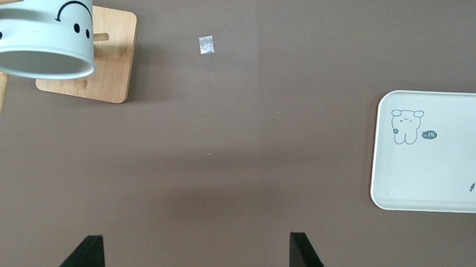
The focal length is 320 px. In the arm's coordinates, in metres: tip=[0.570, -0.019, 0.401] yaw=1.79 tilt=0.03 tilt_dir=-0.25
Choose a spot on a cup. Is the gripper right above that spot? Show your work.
Cup: pixel (40, 36)
Going straight down, the gripper lands at: (216, 130)
Gap right in the image: about -0.143 m
Gap up in the image: about 0.127 m
Image right, in the arm's axes = (cos(yaw), sin(yaw)) = (cos(1.79), sin(1.79)) = (-0.217, 0.976)
Image up, in the arm's axes = (-sin(yaw), cos(yaw)) = (-0.976, -0.217)
Move = gap right * image right + gap up * image up = -0.143 * (-0.217, 0.976) + 0.127 * (-0.976, -0.217) = (-0.093, -0.167) m
Goal = tip + move = (0.570, -0.019) + (-0.093, -0.167) = (0.477, -0.186) m
Distance to move = sqrt((-0.093)^2 + (-0.167)^2) = 0.191 m
Lined up (within 0.02 m)? 0.191 >= 0.02, so no
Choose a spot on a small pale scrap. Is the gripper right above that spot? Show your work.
Small pale scrap: pixel (205, 41)
Going straight down, the gripper lands at: (216, 130)
Gap right in the image: about -0.015 m
Gap up in the image: about 0.159 m
Image right, in the arm's axes = (cos(yaw), sin(yaw)) = (cos(1.79), sin(1.79)) = (-0.217, 0.976)
Image up, in the arm's axes = (-sin(yaw), cos(yaw)) = (-0.976, -0.217)
Move = gap right * image right + gap up * image up = -0.015 * (-0.217, 0.976) + 0.159 * (-0.976, -0.217) = (-0.152, -0.049) m
Goal = tip + move = (0.570, -0.019) + (-0.152, -0.049) = (0.418, -0.068) m
Distance to move = sqrt((-0.152)^2 + (-0.049)^2) = 0.160 m
Lined up (within 0.02 m)? 0.160 >= 0.02, so no
